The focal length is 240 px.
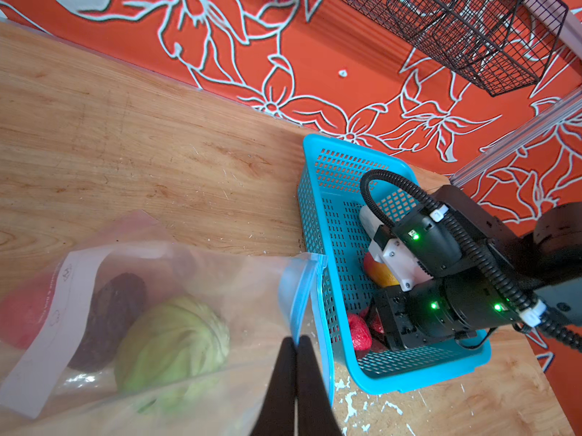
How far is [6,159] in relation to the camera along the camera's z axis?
0.304m

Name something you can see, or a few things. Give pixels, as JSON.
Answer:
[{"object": "bag", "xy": [204, 271]}]

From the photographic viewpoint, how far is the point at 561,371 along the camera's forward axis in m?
0.586

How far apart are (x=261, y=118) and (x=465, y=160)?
68.3 cm

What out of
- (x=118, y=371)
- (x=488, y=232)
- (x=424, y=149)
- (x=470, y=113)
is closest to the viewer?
(x=488, y=232)

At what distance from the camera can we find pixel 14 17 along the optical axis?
0.410 meters

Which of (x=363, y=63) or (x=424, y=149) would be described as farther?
(x=424, y=149)

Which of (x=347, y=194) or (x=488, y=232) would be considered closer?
(x=488, y=232)

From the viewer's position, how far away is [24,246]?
27.5 centimetres

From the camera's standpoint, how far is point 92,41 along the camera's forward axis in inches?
17.43

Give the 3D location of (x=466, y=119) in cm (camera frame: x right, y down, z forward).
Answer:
(48.4, -25.4, 65.8)

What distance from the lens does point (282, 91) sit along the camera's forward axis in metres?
0.552

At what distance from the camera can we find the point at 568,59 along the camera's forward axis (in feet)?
1.753

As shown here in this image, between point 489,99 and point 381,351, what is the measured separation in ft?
2.138

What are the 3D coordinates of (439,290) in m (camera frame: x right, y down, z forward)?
(0.155, 0.070, 0.256)

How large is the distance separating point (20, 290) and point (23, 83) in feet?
0.963

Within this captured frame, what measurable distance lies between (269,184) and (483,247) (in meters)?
0.343

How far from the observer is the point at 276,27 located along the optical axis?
449 mm
